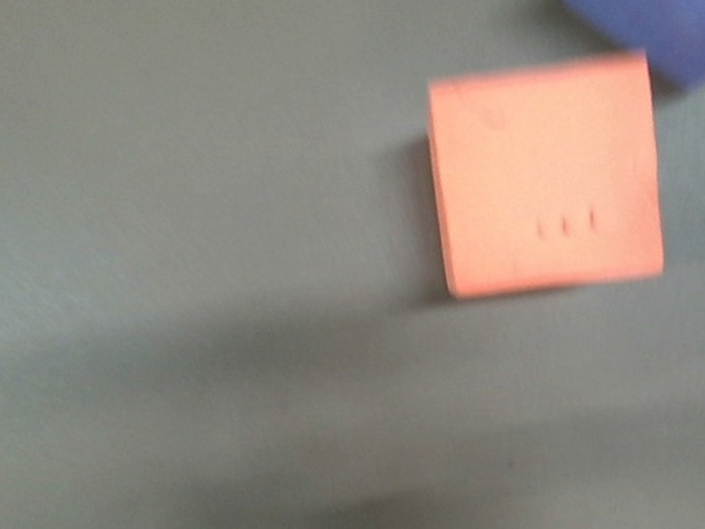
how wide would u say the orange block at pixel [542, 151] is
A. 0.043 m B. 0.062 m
B
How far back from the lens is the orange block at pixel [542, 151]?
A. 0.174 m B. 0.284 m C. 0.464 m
A
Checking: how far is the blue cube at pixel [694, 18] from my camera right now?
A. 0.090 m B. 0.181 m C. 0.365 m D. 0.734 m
B
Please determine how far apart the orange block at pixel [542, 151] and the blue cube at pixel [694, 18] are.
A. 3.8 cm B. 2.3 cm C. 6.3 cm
C
